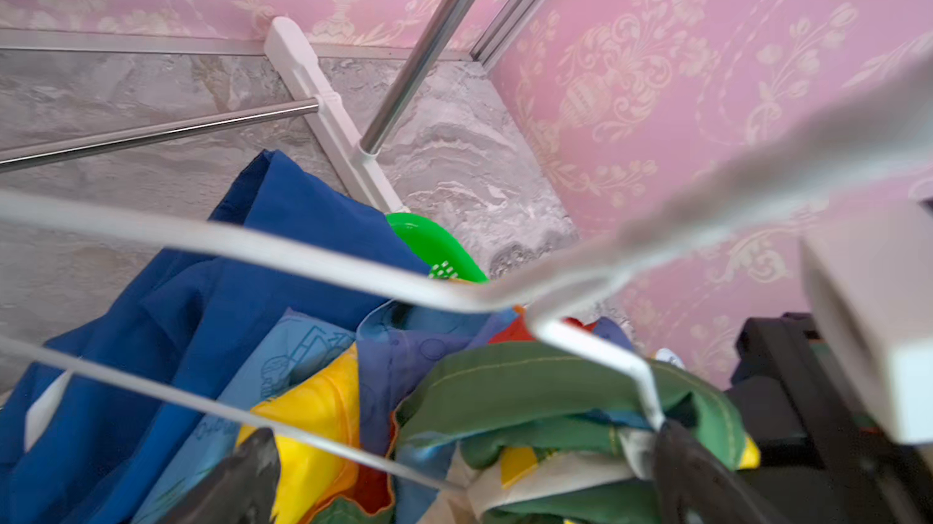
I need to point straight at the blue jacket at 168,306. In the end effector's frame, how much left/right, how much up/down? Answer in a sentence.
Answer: The alignment correction needed for the blue jacket at 168,306 in the gripper's frame is 153 millimetres to the left and 50 millimetres down.
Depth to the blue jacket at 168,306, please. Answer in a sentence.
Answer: Relative to the camera, the blue jacket at 168,306 sits at a depth of 212 millimetres.
